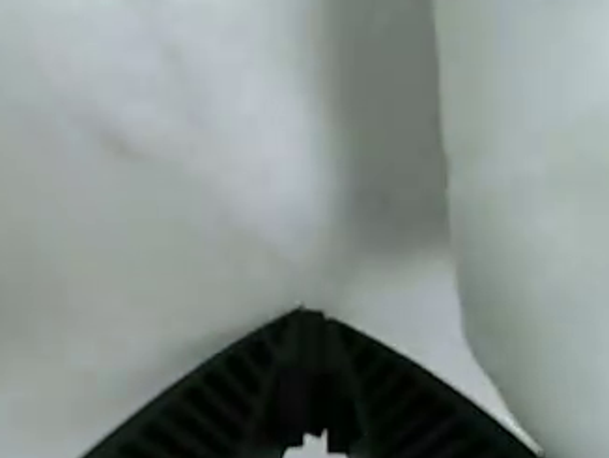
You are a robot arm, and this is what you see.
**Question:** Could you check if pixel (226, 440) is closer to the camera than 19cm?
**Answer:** Yes.

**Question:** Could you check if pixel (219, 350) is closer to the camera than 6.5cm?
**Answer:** No.

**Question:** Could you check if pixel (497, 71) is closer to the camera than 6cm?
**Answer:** No.

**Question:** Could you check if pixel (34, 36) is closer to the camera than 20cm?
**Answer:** Yes.

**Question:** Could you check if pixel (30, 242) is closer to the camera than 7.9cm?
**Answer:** No.

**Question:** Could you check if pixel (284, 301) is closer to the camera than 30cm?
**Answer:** Yes.

